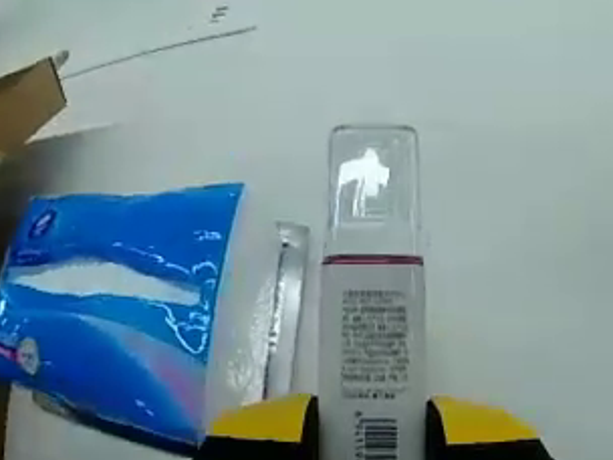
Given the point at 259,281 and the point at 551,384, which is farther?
the point at 259,281

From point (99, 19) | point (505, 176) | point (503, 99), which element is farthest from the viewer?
point (99, 19)

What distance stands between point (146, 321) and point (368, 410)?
0.082m

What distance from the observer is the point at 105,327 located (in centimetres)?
13.7

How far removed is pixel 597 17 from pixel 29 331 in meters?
0.395

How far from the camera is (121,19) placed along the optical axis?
1.264 feet

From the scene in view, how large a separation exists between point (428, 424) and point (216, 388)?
4.56 inches

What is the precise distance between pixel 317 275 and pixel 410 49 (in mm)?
161

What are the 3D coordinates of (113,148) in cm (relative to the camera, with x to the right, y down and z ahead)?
(-13.9, -5.6, 27.8)

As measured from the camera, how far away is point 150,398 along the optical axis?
4.97 inches

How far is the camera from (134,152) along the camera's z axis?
0.883 ft

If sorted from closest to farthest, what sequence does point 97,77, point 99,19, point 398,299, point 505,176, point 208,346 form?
point 398,299 → point 208,346 → point 505,176 → point 97,77 → point 99,19

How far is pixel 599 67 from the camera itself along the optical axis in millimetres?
211

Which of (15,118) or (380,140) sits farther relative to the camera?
(15,118)

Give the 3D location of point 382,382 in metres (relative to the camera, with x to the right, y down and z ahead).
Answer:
(0.017, 0.036, 0.095)

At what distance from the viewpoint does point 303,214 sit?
0.212 metres

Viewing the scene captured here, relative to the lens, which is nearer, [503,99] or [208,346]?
[208,346]

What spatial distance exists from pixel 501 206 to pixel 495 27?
0.146 meters

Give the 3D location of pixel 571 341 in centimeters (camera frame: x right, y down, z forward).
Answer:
(11.0, 4.9, 15.0)

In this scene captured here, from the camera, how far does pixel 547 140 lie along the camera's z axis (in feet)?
0.647

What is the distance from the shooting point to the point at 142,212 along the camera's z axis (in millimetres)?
163

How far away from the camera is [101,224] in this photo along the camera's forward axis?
164mm

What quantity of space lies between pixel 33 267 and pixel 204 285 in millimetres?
91
